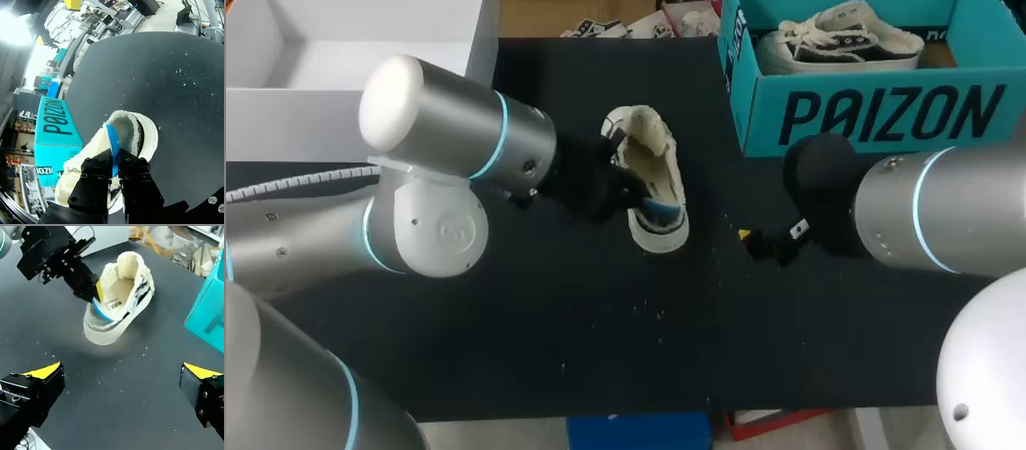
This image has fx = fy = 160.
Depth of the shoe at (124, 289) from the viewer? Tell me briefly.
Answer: Its depth is about 32.4 centimeters.
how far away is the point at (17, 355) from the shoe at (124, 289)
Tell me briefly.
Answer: Somewhere around 26.4 centimeters.
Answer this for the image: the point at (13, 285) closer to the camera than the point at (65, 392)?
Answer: Nope
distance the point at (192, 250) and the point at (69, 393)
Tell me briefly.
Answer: ~195.5 centimeters
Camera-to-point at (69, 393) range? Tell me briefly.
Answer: Roughly 26.2 centimeters from the viewpoint.
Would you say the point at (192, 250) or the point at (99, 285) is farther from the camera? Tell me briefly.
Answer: The point at (192, 250) is the more distant one.
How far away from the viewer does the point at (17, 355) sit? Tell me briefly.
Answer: Maybe 28.7 centimeters.
